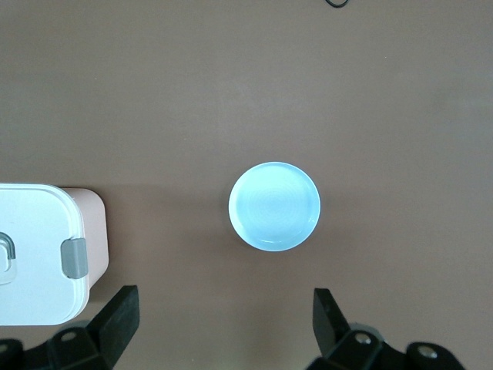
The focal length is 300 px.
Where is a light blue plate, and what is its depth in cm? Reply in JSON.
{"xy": [274, 206], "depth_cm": 61.1}
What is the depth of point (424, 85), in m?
0.585
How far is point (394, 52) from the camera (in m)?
0.578
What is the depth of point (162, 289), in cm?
64.7
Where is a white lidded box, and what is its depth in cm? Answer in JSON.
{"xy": [35, 254], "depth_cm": 47.6}
